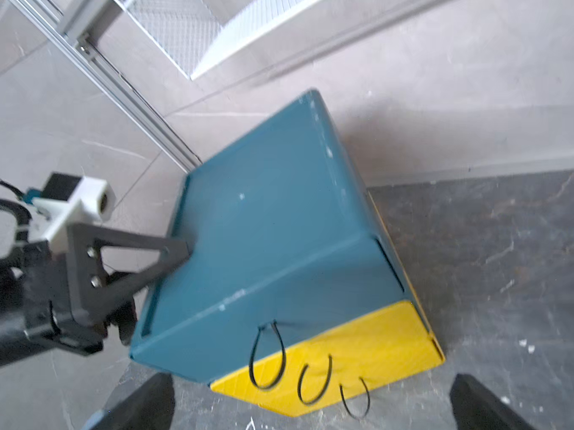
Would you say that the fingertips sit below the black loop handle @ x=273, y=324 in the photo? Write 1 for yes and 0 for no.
1.

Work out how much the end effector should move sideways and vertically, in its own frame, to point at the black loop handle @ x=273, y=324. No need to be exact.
3 cm left / 6 cm down.

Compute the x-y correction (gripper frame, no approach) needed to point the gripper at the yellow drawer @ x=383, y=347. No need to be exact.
6 cm right / 11 cm down.

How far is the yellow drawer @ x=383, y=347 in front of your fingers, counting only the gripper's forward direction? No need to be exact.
About 11 cm.

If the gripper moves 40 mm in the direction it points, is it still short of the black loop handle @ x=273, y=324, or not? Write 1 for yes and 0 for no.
1

